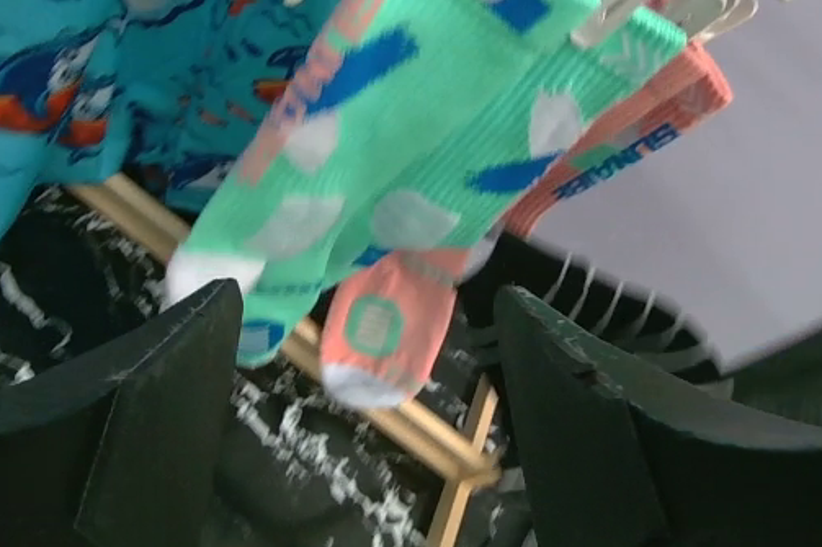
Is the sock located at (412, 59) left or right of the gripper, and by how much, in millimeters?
Right: 14 millimeters
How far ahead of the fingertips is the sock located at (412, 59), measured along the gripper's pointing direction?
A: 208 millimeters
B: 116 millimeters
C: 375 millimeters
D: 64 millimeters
B
